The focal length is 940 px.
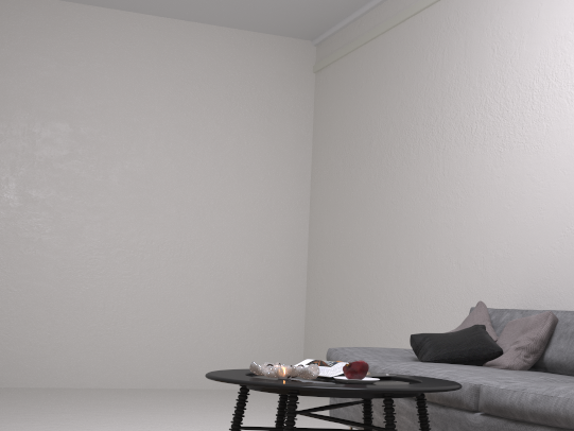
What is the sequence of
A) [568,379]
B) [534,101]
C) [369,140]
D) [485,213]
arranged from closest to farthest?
1. [568,379]
2. [534,101]
3. [485,213]
4. [369,140]

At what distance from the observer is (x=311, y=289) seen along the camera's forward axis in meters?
8.45

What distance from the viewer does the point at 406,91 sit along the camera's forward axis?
7002 mm

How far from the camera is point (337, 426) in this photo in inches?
227

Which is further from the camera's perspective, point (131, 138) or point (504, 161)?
point (131, 138)

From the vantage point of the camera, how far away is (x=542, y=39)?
5443 mm

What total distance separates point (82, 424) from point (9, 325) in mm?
2485

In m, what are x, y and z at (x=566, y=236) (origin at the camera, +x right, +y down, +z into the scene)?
(1.52, 0.11, 5.08)

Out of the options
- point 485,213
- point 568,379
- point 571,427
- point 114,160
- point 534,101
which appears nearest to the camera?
point 571,427

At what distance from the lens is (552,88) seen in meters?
5.32

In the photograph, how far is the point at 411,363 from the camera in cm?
450

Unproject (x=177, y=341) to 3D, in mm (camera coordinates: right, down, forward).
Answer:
(-942, 1087, 8107)

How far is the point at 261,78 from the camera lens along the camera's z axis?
859 cm

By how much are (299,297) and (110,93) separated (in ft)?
8.00

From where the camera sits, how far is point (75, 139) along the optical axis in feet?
26.1

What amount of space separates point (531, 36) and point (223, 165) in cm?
352

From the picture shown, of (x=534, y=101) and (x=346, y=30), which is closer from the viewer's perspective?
(x=534, y=101)

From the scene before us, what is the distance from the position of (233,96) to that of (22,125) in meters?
1.85

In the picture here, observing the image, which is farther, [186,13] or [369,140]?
[186,13]

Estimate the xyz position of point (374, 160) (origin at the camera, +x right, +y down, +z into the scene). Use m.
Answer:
(0.69, -0.43, 7.44)

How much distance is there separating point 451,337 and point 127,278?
155 inches

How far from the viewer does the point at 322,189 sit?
8405mm

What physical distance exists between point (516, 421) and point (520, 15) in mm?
3038
